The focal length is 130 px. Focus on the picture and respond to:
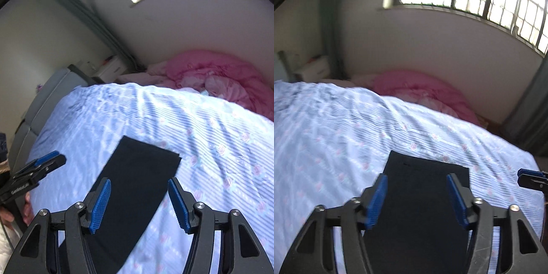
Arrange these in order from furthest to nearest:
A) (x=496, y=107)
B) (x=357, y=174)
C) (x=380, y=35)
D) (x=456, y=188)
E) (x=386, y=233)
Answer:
(x=496, y=107), (x=380, y=35), (x=357, y=174), (x=386, y=233), (x=456, y=188)

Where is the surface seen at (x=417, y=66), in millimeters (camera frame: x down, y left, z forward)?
(-639, -53, 1043)

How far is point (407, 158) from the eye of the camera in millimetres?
288

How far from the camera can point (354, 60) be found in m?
1.167

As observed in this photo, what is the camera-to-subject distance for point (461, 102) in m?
1.032

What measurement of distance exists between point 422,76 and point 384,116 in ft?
2.716

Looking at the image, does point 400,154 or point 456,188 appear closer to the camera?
point 456,188

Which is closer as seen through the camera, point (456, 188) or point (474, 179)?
point (456, 188)

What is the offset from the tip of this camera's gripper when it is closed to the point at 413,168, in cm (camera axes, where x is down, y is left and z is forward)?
(2.7, 0.1, 14.5)

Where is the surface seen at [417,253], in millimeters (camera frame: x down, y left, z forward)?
(209, -9, 163)

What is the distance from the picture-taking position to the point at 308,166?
0.246m

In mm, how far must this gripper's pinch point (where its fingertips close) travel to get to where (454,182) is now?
46

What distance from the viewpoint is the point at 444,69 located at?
98.0 cm

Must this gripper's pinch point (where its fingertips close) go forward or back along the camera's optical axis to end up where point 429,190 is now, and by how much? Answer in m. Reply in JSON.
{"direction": "forward", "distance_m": 0.116}

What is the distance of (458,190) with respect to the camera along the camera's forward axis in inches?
3.27

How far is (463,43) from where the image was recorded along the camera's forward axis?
748mm

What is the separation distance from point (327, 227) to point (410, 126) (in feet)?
1.024

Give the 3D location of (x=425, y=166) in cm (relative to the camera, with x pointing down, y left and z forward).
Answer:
(6.4, -3.2, 28.0)

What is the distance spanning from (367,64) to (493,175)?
1.424m

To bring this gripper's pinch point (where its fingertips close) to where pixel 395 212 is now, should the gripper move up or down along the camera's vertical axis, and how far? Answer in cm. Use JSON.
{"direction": "down", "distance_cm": 10.0}

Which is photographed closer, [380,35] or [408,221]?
[408,221]

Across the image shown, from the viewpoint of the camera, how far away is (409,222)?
0.662 feet

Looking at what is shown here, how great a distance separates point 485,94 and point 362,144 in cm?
112.6

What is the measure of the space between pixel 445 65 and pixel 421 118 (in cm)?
84.0

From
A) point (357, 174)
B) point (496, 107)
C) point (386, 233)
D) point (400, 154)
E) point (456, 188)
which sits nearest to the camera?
point (456, 188)

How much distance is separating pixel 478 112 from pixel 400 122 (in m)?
1.085

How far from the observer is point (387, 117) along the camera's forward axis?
367 mm
